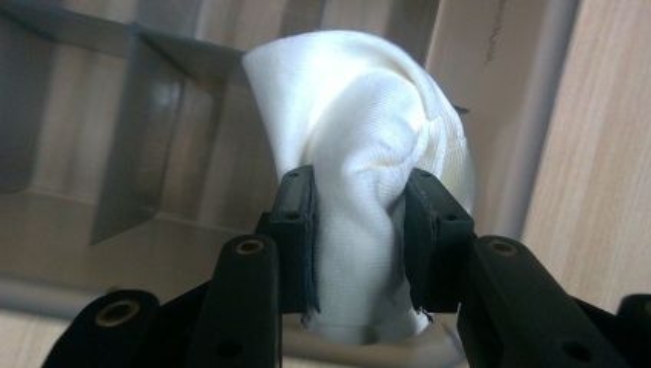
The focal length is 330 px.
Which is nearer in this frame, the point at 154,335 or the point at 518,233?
the point at 154,335

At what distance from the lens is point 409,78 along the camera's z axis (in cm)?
9.8

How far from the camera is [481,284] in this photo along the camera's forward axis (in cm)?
6.6

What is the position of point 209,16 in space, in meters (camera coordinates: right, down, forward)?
(-0.055, -0.080, 0.157)

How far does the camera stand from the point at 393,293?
0.307 ft

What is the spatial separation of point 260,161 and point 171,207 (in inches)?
1.91

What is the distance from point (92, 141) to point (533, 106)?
0.179m

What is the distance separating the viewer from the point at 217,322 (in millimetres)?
53

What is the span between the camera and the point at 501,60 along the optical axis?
0.106 meters

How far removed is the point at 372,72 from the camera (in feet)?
0.320

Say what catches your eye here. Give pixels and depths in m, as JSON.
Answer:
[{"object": "white cloth", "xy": [361, 184], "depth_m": 0.088}]

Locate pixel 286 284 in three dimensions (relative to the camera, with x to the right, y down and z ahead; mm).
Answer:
(-9, 24, 80)

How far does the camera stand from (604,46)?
174mm

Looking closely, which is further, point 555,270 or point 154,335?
point 555,270

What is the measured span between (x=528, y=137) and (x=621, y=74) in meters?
0.139

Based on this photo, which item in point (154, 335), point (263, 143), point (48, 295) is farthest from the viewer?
point (263, 143)

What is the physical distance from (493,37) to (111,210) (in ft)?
0.485

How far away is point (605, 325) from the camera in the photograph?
62mm
